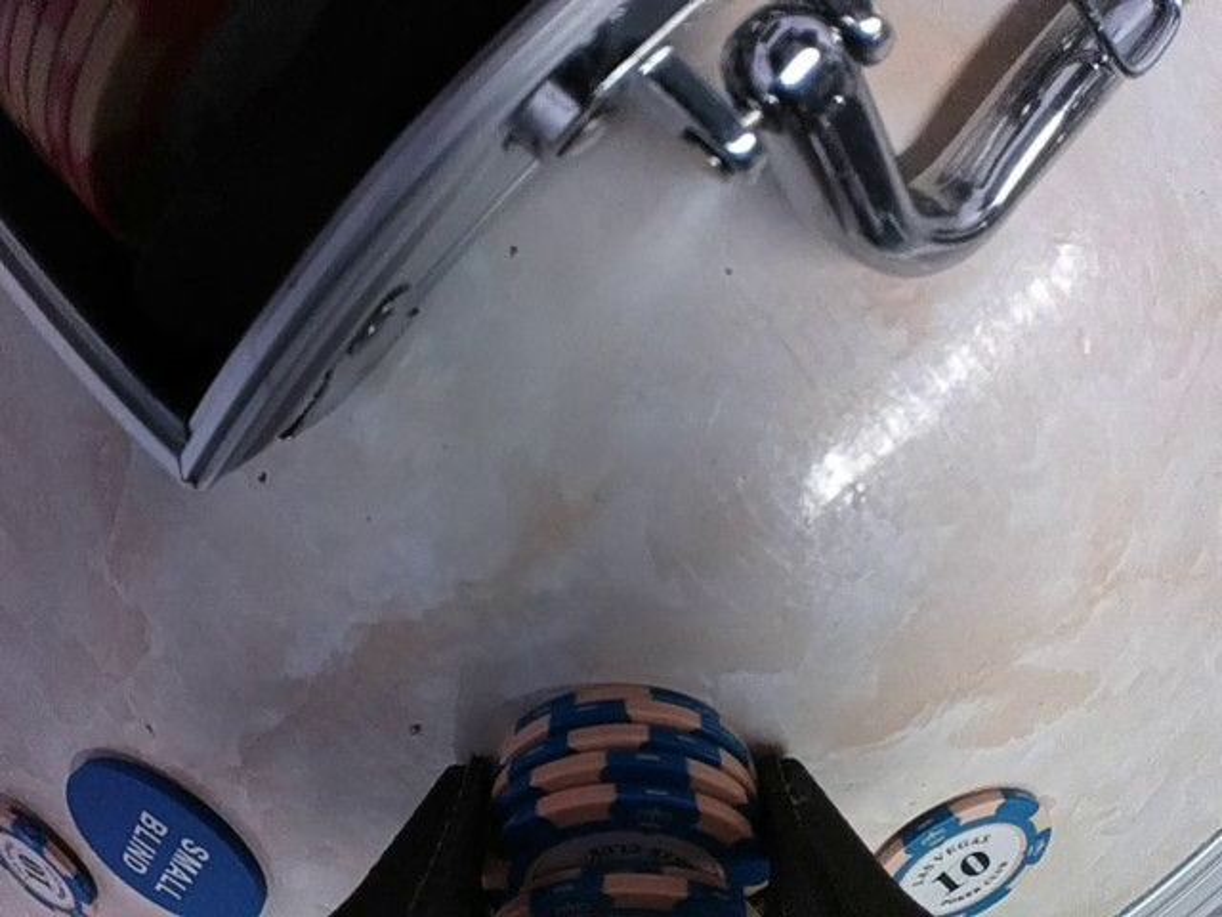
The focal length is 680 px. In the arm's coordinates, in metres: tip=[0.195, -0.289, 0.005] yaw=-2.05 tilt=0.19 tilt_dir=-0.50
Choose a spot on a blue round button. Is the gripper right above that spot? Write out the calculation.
Blue round button: pixel (149, 830)
Spot straight below the gripper: (621, 790)
Offset right in the picture ≈ -0.095 m
Offset up in the picture ≈ -0.021 m
Picture right, in the arm's axes = (cos(yaw), sin(yaw)) = (cos(-2.05), sin(-2.05)) = (-0.461, -0.887)
Picture up, in the arm's axes = (-sin(yaw), cos(yaw)) = (0.887, -0.461)
Move = offset right × picture right + offset up × picture up = -0.095 × (-0.461, -0.887) + (-0.021) × (0.887, -0.461) = (0.025, 0.094) m
New position = tip + move = (0.195, -0.289) + (0.025, 0.094) = (0.220, -0.195) m
Distance to move = √(0.025² + 0.094²) = 0.097 m
Lined up (within 0.02 m)? 0.097 ≥ 0.02, so no
